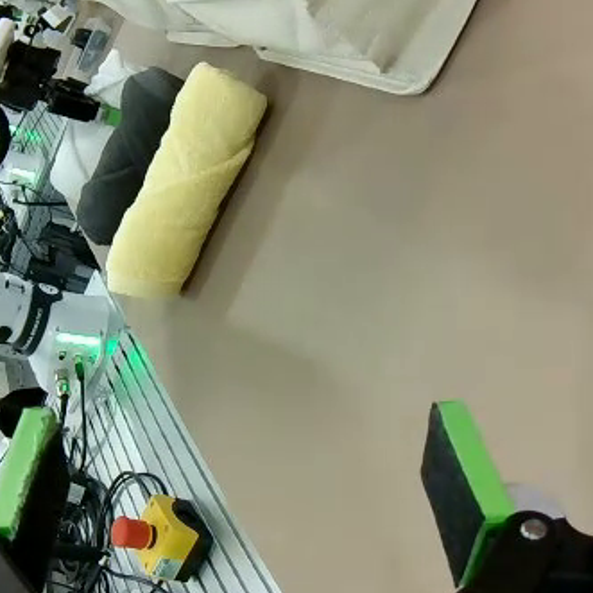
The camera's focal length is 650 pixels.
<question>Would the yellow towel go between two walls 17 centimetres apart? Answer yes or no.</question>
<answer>Yes.</answer>
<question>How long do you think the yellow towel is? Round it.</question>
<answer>21 centimetres.</answer>
